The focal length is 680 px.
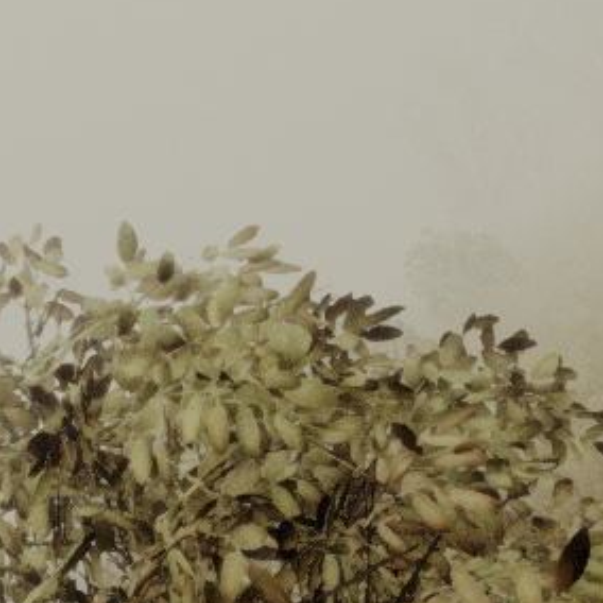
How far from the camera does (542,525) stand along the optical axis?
10.5ft

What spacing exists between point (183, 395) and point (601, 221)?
21.9 meters

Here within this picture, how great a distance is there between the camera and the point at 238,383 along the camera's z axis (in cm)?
200

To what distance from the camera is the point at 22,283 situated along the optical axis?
9.21 ft

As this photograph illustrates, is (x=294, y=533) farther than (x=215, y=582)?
Yes

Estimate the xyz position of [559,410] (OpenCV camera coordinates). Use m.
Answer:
(1.13, 0.47, 3.13)

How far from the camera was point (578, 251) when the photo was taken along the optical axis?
18093 millimetres

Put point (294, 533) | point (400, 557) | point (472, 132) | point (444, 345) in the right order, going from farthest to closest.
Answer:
point (472, 132) → point (444, 345) → point (400, 557) → point (294, 533)

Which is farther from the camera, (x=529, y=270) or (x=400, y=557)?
(x=529, y=270)

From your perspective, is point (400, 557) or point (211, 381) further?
point (400, 557)

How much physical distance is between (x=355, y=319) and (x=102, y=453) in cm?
101

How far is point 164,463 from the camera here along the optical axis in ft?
6.89

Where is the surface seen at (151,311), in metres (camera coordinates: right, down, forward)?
(-0.50, 0.03, 2.20)

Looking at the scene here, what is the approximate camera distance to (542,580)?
301 centimetres

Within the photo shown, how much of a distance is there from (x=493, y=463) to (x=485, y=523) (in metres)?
0.20

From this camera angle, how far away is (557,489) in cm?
322

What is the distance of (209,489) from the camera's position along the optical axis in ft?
6.74

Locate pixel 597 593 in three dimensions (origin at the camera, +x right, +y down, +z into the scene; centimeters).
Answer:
(73, 72, 178)

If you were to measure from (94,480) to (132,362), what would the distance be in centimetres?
52

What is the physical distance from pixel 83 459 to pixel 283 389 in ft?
4.08

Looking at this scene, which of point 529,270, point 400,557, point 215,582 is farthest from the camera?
point 529,270
